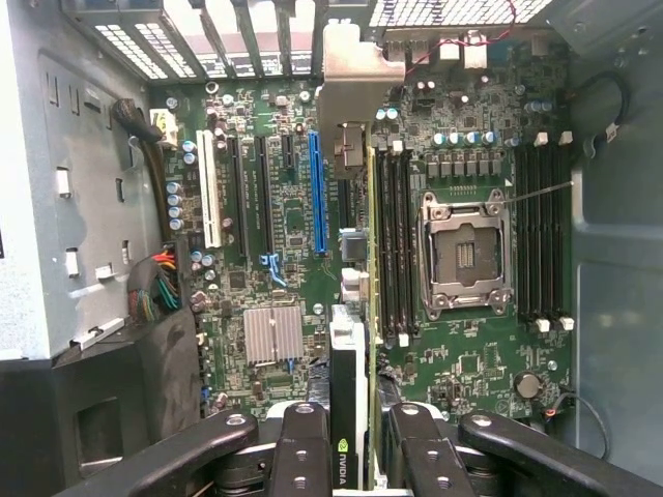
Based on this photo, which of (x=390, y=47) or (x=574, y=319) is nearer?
(x=390, y=47)

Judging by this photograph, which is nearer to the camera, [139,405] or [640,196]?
[139,405]

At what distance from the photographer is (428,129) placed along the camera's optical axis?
31.9cm

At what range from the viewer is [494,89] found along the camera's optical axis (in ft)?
1.050

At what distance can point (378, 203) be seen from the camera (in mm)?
318

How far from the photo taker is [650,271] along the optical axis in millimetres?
262

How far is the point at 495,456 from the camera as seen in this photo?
9.3 centimetres

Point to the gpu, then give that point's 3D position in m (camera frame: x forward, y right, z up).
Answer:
(349, 363), at (0.123, 0.006, -0.034)

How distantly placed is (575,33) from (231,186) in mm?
257

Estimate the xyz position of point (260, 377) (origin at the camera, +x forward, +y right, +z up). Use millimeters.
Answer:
(327, -56, -100)

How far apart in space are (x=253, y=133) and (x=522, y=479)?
0.925ft

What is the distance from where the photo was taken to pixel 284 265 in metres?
0.321

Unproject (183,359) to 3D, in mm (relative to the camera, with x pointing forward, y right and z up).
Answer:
(268, -97, -70)

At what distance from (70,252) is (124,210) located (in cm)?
6.9

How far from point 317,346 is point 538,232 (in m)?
0.201

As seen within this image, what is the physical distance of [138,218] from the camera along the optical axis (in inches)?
10.79

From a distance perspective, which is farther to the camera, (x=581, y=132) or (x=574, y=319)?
(x=574, y=319)

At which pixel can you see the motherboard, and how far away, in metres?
(290, 216), 0.318 metres

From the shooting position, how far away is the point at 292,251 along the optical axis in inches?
12.61
